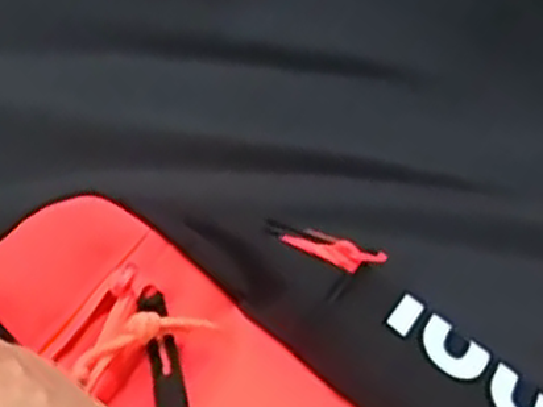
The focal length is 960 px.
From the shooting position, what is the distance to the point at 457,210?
46.0 cm

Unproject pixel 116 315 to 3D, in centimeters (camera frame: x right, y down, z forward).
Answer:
(-5.9, 4.2, 36.3)

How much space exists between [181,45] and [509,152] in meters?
0.18

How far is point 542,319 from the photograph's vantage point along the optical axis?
0.43 m

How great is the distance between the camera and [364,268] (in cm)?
39.5

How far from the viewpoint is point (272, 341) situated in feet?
1.24

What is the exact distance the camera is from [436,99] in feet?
1.74

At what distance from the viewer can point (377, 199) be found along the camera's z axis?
456 millimetres

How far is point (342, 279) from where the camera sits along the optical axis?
387 millimetres

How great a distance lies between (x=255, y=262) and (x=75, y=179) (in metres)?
0.10

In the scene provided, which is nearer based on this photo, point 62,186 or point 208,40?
point 62,186

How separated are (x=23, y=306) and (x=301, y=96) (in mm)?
208

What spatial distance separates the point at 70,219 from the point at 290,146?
0.15 meters

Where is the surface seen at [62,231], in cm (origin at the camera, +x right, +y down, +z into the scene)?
(-8.0, 1.1, 36.3)

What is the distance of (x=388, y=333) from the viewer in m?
0.38

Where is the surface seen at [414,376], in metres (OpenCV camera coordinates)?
(0.052, 0.064, 0.374)

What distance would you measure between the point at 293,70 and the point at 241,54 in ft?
0.10

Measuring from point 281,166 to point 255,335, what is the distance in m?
0.11

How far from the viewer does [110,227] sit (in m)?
0.37
